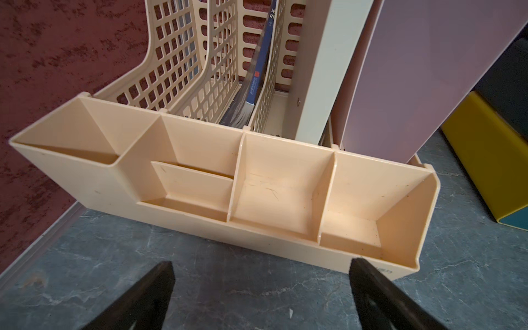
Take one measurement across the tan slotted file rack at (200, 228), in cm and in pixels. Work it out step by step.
Real size ≈ 10.5 cm
Opposite edges: (211, 239), (232, 128)
Size in the image = √((232 - 211)² + (239 - 128)²) = 113 px
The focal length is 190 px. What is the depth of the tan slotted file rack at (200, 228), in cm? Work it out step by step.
Distance = focal length × real size / size in the image = 190 × 10.5 / 113 = 17.7 cm
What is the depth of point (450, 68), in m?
0.118
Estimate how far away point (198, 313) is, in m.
0.155
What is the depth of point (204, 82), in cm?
24.0
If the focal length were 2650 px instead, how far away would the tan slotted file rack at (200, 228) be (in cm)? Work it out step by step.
Distance = focal length × real size / size in the image = 2650 × 10.5 / 113 = 246.2 cm
